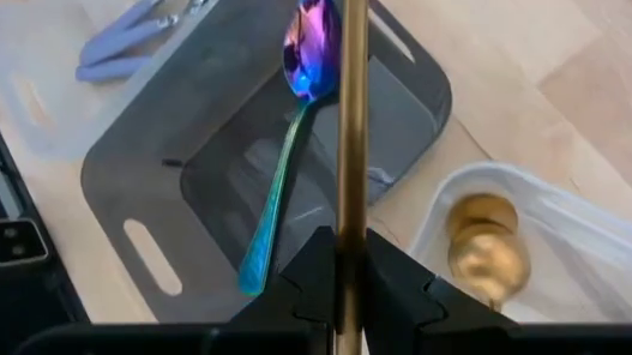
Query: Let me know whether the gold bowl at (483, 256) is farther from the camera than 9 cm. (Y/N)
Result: Y
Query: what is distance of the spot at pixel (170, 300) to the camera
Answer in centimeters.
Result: The camera is 22.5 cm from the spot at pixel (170, 300).
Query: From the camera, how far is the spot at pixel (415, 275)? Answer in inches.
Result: Looks like 3.0 in.
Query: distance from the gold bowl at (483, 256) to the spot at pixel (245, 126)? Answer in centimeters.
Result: Around 18.4 cm.
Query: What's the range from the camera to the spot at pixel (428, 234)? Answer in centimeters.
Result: Approximately 24.6 cm.
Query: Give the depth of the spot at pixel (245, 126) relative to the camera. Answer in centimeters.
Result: 29.2 cm, roughly.
